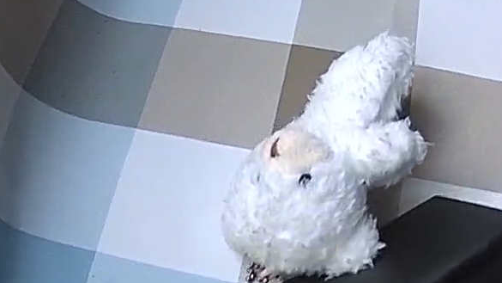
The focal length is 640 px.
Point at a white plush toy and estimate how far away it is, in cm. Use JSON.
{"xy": [298, 213], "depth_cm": 21.8}
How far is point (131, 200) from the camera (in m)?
0.271
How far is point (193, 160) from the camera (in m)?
0.280
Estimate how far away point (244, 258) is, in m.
0.258
